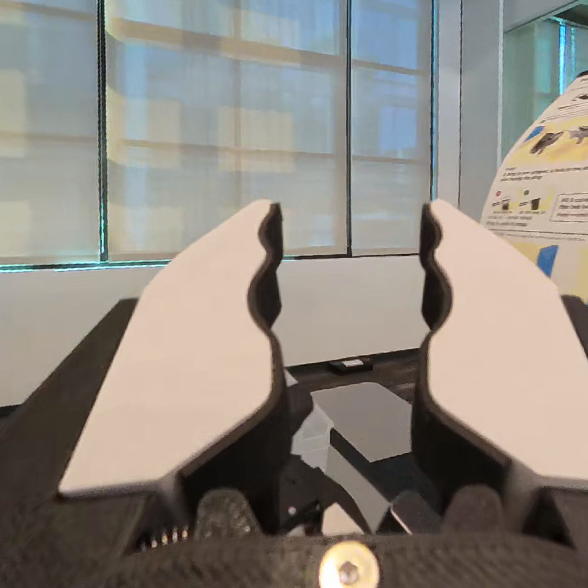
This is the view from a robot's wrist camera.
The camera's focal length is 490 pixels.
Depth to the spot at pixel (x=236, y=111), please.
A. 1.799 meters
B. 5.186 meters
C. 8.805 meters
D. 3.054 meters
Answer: D. 3.054 meters
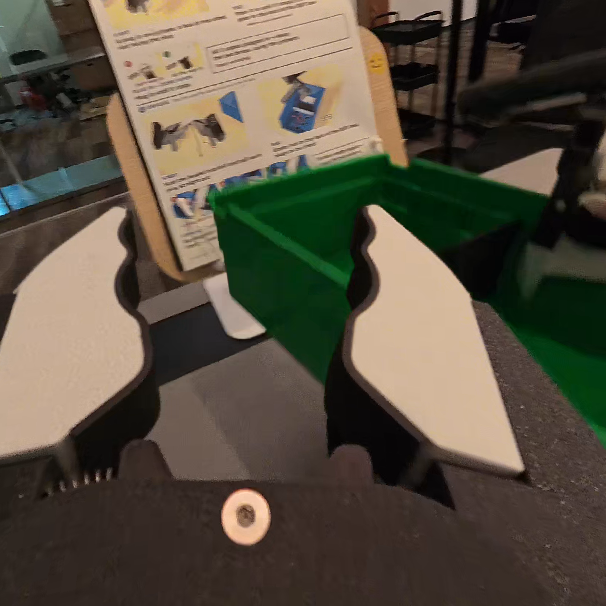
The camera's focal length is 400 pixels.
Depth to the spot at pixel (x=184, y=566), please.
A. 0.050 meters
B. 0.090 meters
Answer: A. 0.050 meters
